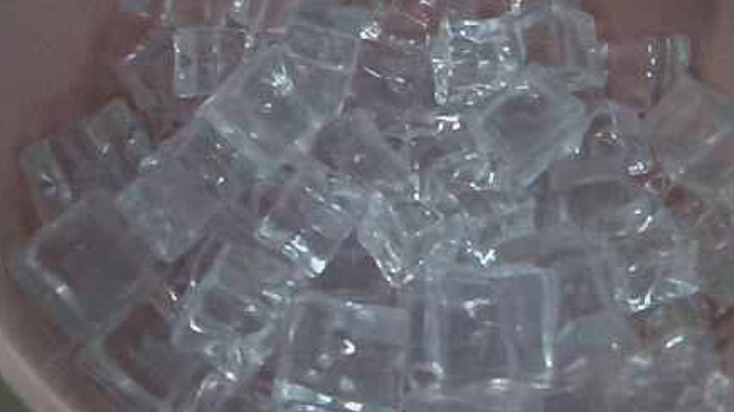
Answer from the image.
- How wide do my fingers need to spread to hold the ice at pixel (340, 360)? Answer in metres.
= 0.025
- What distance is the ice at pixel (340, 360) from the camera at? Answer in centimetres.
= 15.5
